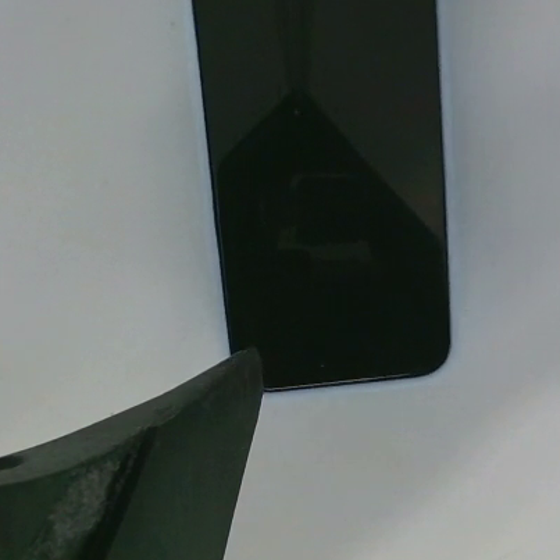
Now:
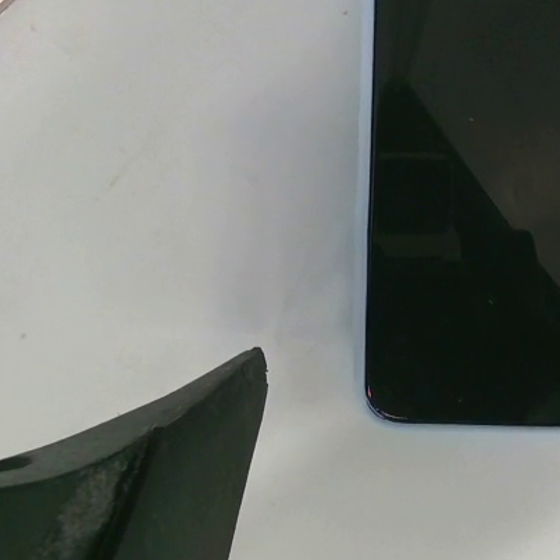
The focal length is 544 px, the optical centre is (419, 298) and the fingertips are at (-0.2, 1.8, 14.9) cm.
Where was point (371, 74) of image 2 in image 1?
[199, 75]
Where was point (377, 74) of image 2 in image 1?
[206, 75]
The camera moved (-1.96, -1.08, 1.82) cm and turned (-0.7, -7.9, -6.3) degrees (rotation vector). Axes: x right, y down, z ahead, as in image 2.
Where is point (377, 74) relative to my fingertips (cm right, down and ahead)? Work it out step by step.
Match in image 1: (206, 75)
Lens distortion: small
Corrected for the turn = (206, 75) rotated by (0.7, 7.9, 6.3) degrees = (312, 59)
Disparity in x = 312 - 377 = -65 px
Pixels from centre = 312 - 419 = -107 px
Depth = (focal length * move right - pixels from centre * move ahead) / disparity = (544 * (-1.96) - (-107) * 1.82) / (-65) = (-1066.24 - (-194.74)) / (-65) = -871.5 / (-65) = 13.4 cm
Right of the camera = (x - centre x) * depth / focal length = (377 - 419) * 13.4 / 544 = -1.0 cm
Down from the camera = (y - centre y) * depth / focal length = (74 - 298) * 13.4 / 544 = -5.5 cm
Offset = (right, down, depth) - fingertips = (-1.0, -5.5, 13.4) - (-0.2, 1.8, 14.9) = (-0.8, -7.3, -1.5) cm
Between the fingers? no
